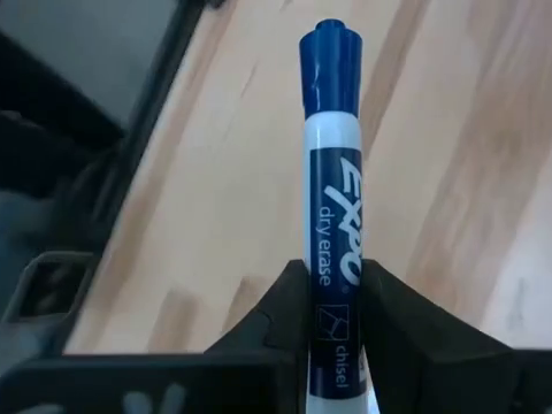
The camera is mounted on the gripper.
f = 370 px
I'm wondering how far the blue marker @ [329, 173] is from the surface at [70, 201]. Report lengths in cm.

Roughly 19.8 cm

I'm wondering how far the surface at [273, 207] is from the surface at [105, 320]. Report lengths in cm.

Roughly 13.6 cm

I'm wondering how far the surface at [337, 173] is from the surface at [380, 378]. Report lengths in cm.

Roughly 4.8 cm

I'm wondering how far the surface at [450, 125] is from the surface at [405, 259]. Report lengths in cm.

Roughly 8.0 cm

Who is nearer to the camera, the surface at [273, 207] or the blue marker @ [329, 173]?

The blue marker @ [329, 173]

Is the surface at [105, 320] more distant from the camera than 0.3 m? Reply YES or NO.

NO

